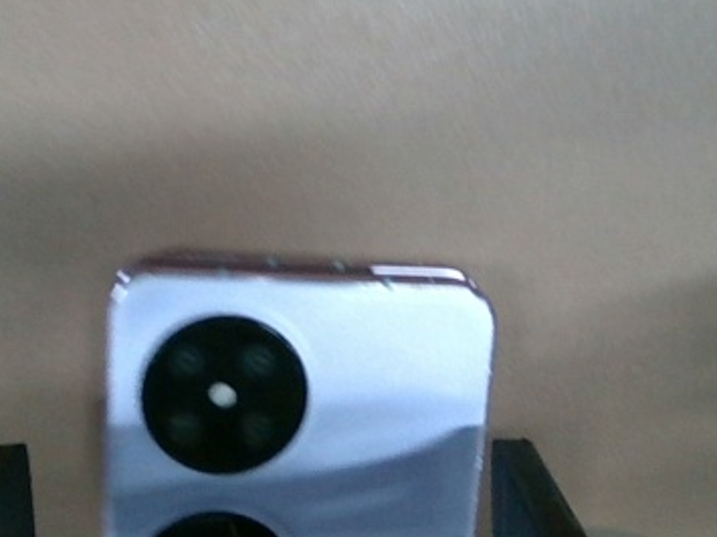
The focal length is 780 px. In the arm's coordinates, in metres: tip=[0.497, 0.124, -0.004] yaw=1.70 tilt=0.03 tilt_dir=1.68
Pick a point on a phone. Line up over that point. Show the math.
Phone: at (297, 402)
Where the gripper would land: (262, 457)
Offset right in the image: about 0.008 m
Offset up in the image: about 0.019 m
Image right, in the arm's axes = (cos(yaw), sin(yaw)) = (cos(1.70), sin(1.70)) = (-0.129, 0.992)
Image up, in the arm's axes = (-sin(yaw), cos(yaw)) = (-0.992, -0.129)
Move = offset right * image right + offset up * image up = 0.008 * (-0.129, 0.992) + 0.019 * (-0.992, -0.129) = (-0.020, 0.005) m
Target = tip + move = (0.497, 0.124) + (-0.020, 0.005) = (0.477, 0.129) m
Distance to move = sqrt((-0.020)^2 + 0.005^2) = 0.021 m
Lined up before moving (within 0.02 m)? 0.021 >= 0.02, so no
